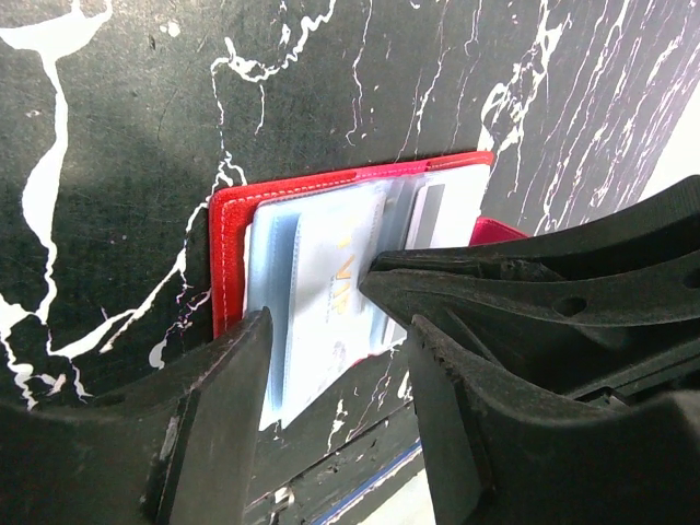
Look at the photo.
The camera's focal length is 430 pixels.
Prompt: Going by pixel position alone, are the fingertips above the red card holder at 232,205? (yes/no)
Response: No.

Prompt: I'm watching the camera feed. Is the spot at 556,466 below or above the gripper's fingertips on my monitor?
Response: Below.

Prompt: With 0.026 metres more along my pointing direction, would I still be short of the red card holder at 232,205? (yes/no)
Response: No.

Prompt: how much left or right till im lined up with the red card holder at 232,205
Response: Left: 0.031 metres.

